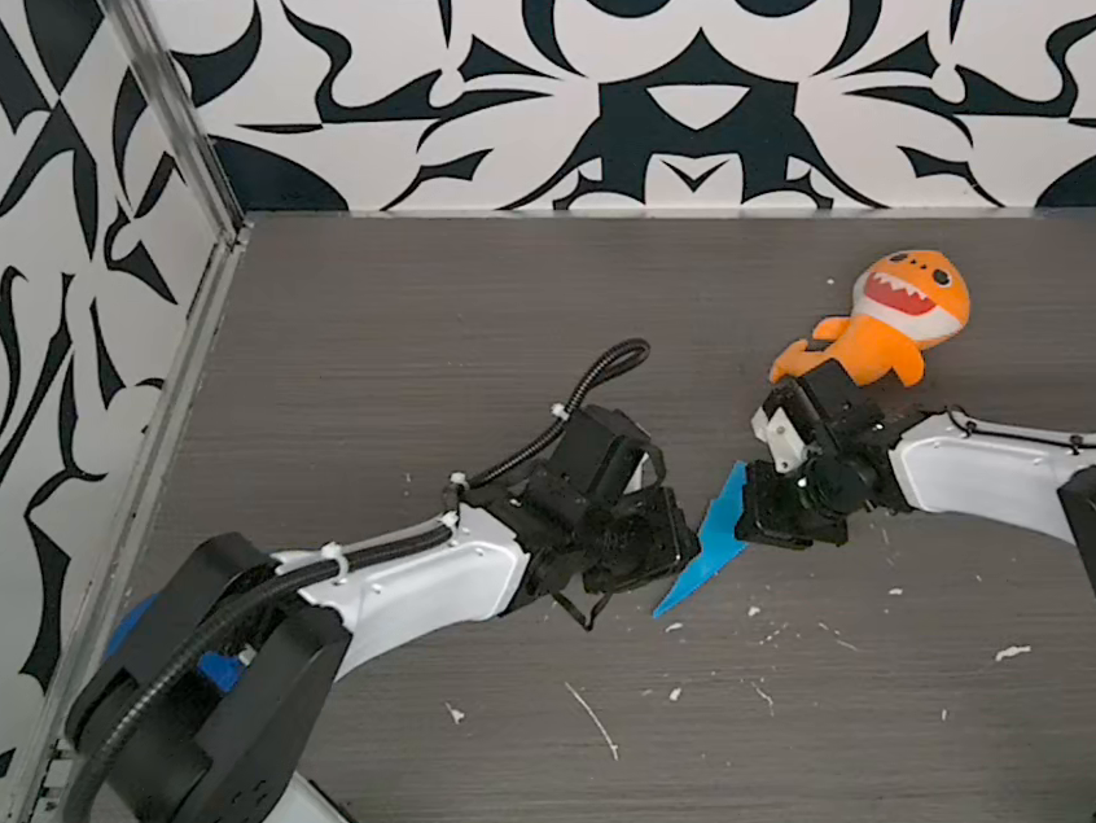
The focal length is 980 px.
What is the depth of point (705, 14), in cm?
107.5
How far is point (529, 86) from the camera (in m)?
1.148
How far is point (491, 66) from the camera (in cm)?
113.3
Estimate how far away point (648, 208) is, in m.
1.288
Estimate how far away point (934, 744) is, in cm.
84.2
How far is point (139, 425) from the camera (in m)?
1.098
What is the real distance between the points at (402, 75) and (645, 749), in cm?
76.8
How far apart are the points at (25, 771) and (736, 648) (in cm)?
63.8
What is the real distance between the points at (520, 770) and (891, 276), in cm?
61.2
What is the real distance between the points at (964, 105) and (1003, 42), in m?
0.092
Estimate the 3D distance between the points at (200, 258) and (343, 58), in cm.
34.8
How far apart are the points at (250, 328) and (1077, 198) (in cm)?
106.6
